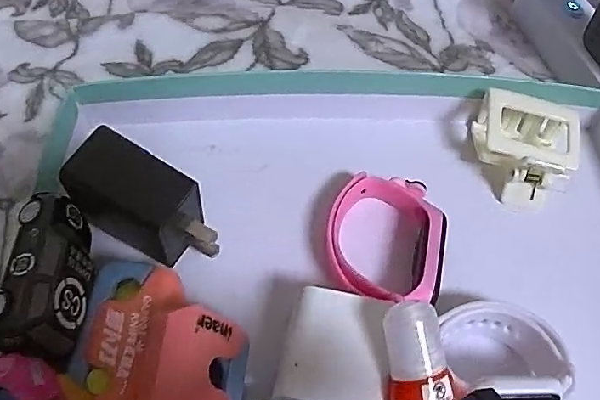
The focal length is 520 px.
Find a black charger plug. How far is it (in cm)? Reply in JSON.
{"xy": [128, 194], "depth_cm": 19.6}
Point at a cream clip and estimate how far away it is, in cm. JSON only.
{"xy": [529, 143], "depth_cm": 21.2}
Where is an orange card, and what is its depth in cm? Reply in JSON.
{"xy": [179, 392], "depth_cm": 16.4}
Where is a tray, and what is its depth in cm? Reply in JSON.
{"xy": [342, 83], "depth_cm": 24.0}
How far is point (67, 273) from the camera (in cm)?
18.6
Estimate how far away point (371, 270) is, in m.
0.216
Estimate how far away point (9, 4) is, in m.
0.324
